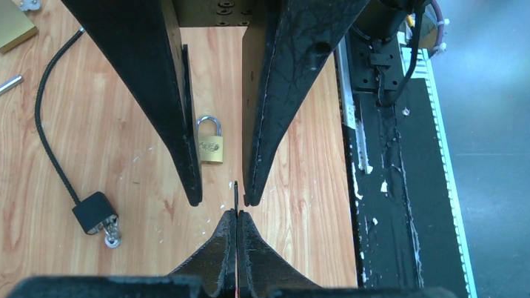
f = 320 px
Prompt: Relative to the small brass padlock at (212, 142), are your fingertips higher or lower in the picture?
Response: lower

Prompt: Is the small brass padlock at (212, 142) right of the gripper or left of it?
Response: left

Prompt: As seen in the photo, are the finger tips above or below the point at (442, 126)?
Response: below

